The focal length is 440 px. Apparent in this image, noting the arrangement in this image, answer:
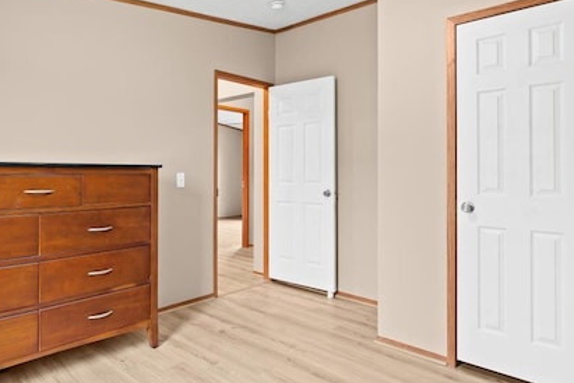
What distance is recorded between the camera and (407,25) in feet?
9.79

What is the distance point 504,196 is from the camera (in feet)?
8.84

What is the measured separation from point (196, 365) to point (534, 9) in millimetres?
2802

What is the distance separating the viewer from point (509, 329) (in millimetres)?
2712

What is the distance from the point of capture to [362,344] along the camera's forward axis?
3.17 meters

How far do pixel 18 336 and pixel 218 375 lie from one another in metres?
1.14

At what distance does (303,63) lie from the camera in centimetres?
439

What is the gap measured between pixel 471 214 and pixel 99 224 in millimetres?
2250

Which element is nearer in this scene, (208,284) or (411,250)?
(411,250)

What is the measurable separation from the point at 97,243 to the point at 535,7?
2820mm

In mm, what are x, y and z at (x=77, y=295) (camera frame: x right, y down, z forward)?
(-1255, 623, 2540)

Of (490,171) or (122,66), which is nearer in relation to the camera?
(490,171)

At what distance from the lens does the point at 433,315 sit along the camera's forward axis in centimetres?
298

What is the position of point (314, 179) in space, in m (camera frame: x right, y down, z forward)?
(0.25, -0.12, 4.30)

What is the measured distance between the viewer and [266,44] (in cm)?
452

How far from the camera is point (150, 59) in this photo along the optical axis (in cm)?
352

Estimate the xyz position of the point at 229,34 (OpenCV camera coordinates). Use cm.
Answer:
(-56, -151, 414)

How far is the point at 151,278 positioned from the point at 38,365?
852 mm

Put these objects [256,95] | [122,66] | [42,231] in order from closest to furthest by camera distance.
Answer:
[42,231] → [122,66] → [256,95]

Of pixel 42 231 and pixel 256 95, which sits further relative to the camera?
pixel 256 95

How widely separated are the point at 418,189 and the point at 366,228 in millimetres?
1138

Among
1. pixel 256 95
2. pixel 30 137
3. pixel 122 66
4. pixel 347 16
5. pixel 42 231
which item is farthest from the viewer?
pixel 256 95

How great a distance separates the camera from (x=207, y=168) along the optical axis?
13.2 feet
